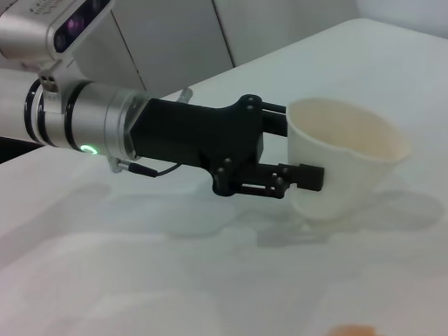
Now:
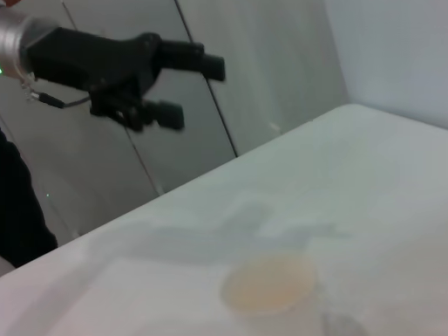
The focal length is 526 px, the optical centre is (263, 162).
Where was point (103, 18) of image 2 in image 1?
out of view
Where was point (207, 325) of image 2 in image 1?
[196, 209]
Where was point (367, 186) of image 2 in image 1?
[366, 93]
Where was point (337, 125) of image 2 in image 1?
[342, 38]
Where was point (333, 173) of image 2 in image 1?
[333, 81]
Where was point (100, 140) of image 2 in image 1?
[103, 61]
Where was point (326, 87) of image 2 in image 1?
[335, 12]
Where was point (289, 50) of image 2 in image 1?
out of view
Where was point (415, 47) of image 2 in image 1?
out of view
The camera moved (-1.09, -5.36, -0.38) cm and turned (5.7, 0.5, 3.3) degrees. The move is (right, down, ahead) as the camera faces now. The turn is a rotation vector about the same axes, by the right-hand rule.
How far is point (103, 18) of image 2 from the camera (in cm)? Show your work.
In image 1: out of view, so can't triangulate
Estimated depth: about 162.9 cm
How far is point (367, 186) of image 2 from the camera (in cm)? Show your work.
In image 1: (366, 93)
Lens distortion: small
Corrected for the turn = (366, 93) rotated by (-5.7, -0.5, -3.3) degrees = (358, 140)
Disparity in y = 140 - 186 = -46 px
Pixels from centre = 140 - 162 = -22 px
Depth = (focal length * move down - pixels from centre * move ahead) / disparity = (526 * (-5.36) - (-22) * (-0.38)) / (-46) = (-2819.36 - 8.36) / (-46) = -2827.72 / (-46) = 61.5 cm
